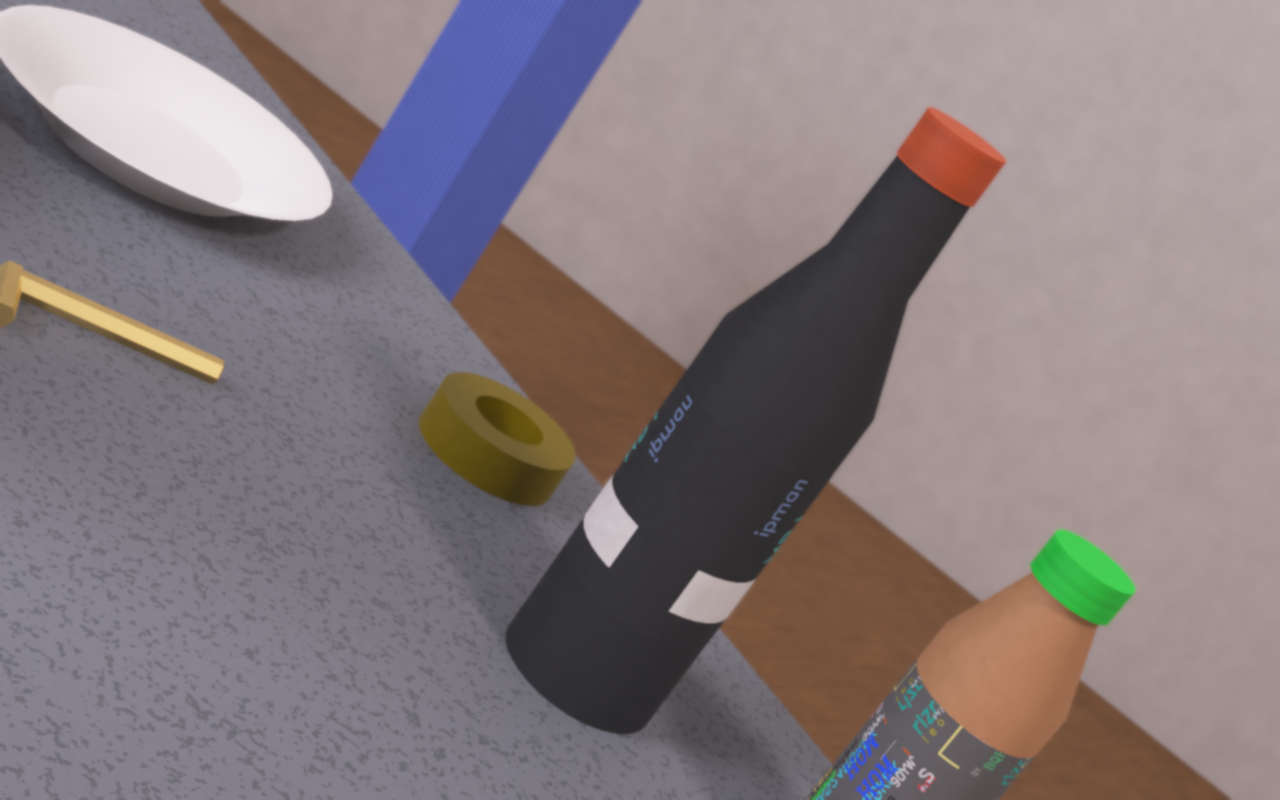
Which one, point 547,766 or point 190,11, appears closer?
point 547,766

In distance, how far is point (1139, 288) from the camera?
136.27 inches

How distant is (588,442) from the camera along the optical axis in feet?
10.442

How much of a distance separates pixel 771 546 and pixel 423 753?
0.135 m

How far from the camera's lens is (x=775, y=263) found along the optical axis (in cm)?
369.7

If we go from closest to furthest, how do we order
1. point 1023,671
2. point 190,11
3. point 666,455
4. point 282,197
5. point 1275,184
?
point 1023,671 → point 666,455 → point 282,197 → point 190,11 → point 1275,184

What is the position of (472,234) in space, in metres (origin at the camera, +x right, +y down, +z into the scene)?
(-0.207, -0.205, 2.349)

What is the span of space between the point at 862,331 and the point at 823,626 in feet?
8.363

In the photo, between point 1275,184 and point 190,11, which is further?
point 1275,184

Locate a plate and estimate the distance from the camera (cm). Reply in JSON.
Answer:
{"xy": [159, 119], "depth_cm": 86.6}

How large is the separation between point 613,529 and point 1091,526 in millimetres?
3056

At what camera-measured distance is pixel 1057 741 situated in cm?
327.7

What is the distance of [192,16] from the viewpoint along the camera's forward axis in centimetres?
103.0

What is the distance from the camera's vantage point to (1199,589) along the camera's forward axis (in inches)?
137.89

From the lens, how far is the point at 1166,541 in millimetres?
3511

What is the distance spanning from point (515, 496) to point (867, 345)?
202 millimetres

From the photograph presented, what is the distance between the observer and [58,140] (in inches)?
31.24

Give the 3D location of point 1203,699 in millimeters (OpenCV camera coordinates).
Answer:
(1047, 557, 3529)

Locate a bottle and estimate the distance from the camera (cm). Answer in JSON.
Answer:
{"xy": [742, 447], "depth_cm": 60.4}
